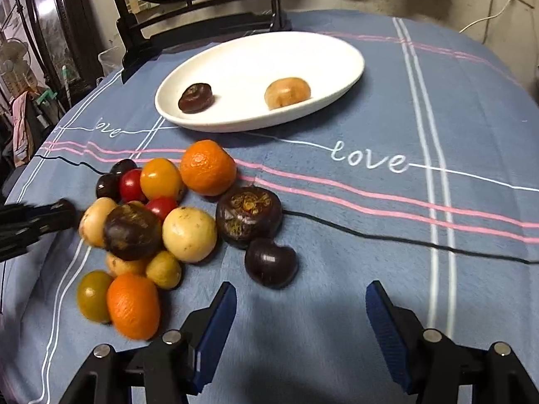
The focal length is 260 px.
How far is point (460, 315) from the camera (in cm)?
12.9
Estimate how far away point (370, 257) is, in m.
0.159
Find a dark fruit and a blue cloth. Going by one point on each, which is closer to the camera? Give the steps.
Dark fruit: pixel (271, 262), depth ≈ 14.5 cm
Blue cloth: pixel (472, 157), depth ≈ 19.1 cm
Depths: 14.5 < 19.1
Closer: dark fruit
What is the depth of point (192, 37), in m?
0.381
